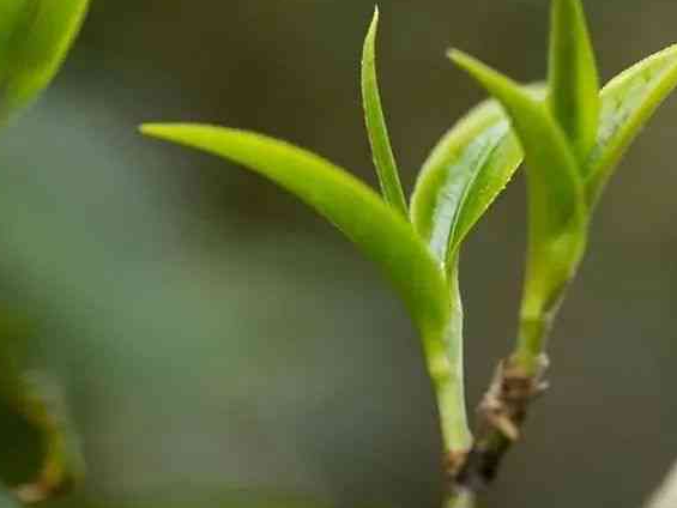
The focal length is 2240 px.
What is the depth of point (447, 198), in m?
0.229
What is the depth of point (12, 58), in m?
0.231
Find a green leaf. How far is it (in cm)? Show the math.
Location: (364, 234)
Edge pixels: (183, 124), (467, 445)
Size in pixels = √((467 - 183)² + (445 - 124)²) = 429 px
Physical size ≈ 4.0 cm
Depth = focal length × physical size / size in pixels = 2240 × 4.0 / 429 = 20.9 cm
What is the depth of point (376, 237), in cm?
20.9
